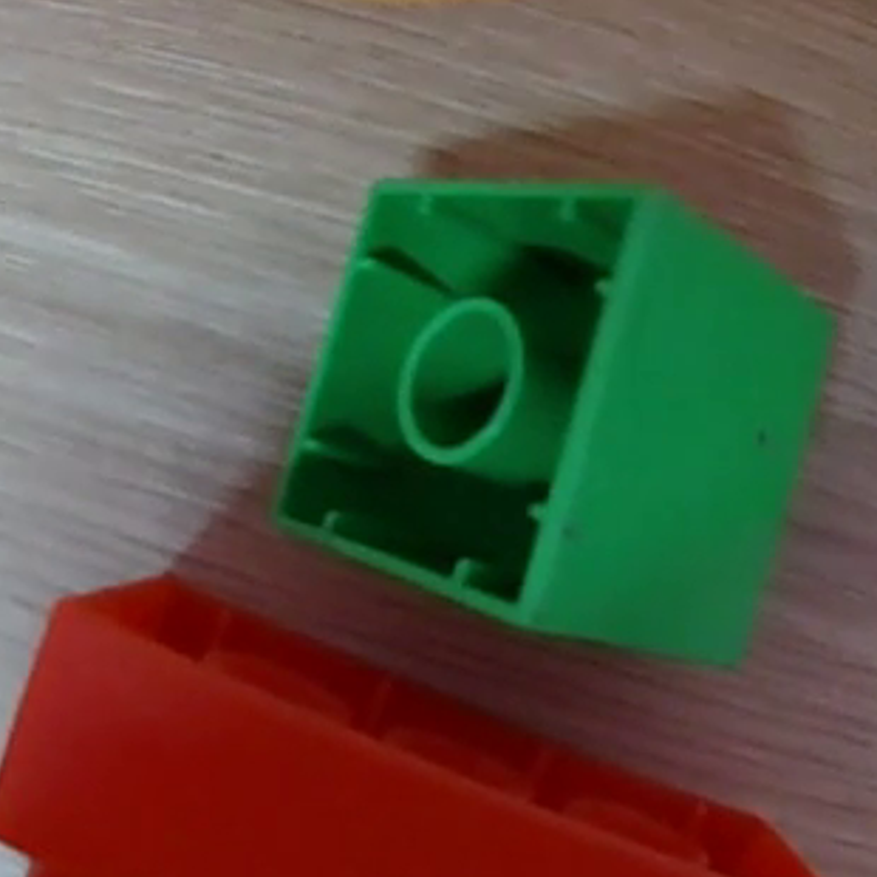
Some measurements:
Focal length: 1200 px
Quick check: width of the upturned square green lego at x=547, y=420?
0.041 metres
